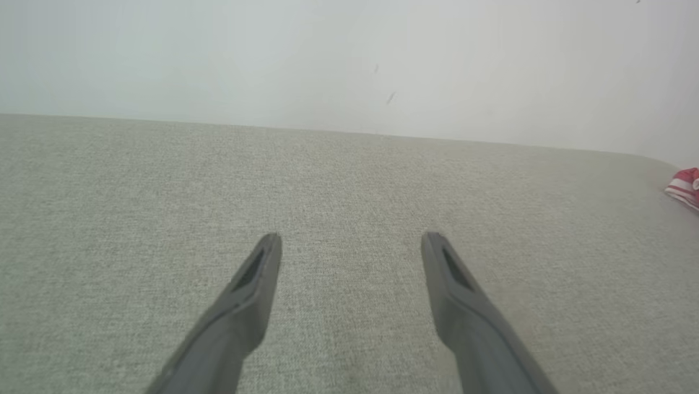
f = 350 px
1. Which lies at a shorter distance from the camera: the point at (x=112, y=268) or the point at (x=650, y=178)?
point at (x=112, y=268)
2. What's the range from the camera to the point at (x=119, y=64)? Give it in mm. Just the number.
445
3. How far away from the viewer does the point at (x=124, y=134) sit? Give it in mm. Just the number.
295
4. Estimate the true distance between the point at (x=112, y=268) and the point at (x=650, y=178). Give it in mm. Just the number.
568
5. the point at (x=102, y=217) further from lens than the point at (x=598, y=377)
yes
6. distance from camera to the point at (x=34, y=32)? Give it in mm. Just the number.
407
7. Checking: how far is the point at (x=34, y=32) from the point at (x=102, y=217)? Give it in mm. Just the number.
373
